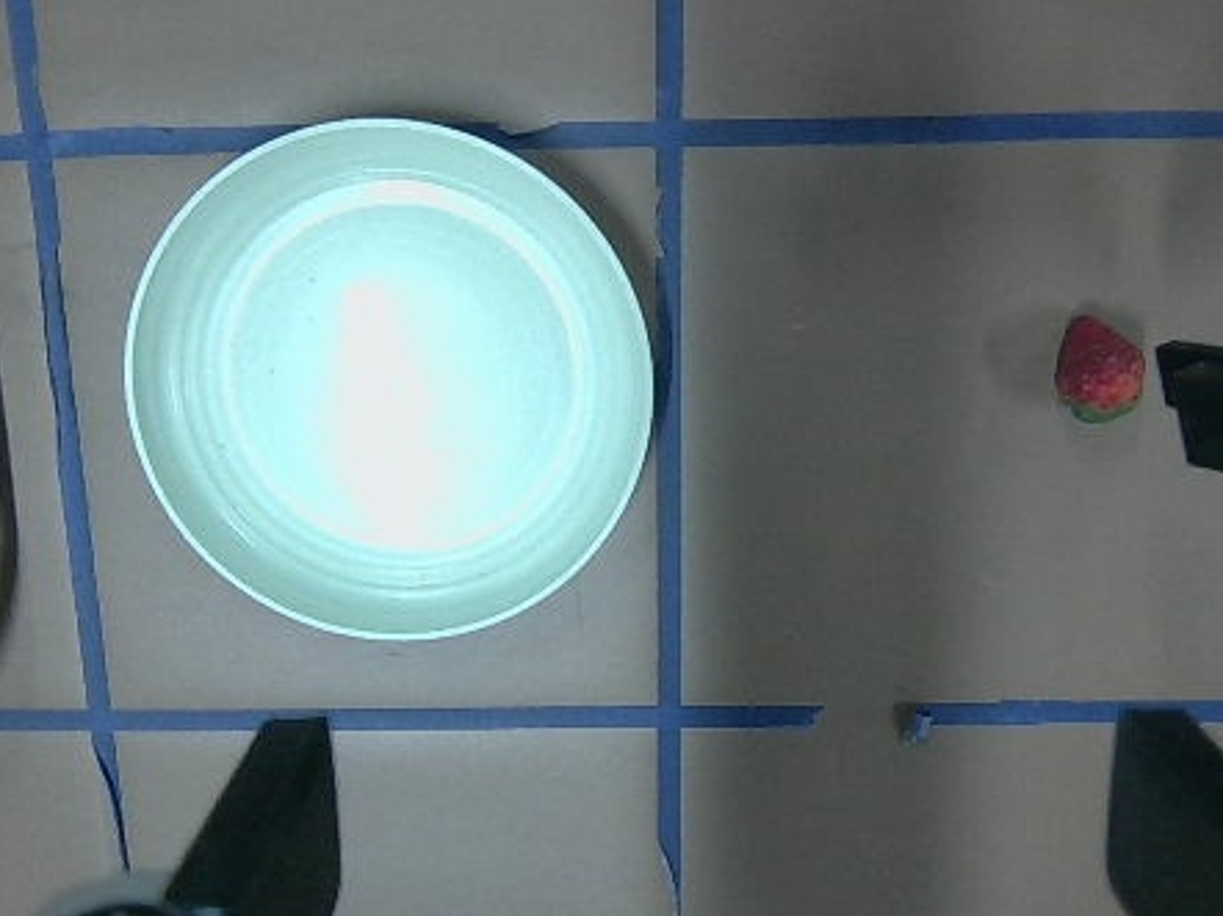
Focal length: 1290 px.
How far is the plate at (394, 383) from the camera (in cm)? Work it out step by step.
Physical size ≈ 19.5 cm
Edges: (125, 379), (651, 379)
Size in the image = 651 − 125 = 526 px
Depth = focal length × physical size / size in the image = 1290 × 19.5 / 526 = 47.8 cm
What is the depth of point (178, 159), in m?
0.482
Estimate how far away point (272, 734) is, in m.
0.137
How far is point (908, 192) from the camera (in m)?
0.483
